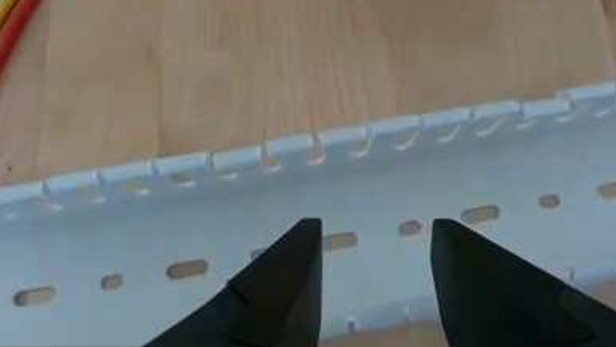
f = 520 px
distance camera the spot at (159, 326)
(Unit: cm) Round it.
Close to 17 centimeters.
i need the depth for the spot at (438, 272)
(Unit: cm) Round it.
Estimated at 10 centimeters.
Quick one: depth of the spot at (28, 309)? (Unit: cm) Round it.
I'd estimate 17 centimeters.
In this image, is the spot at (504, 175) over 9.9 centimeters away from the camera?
yes
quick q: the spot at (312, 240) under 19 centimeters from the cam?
yes
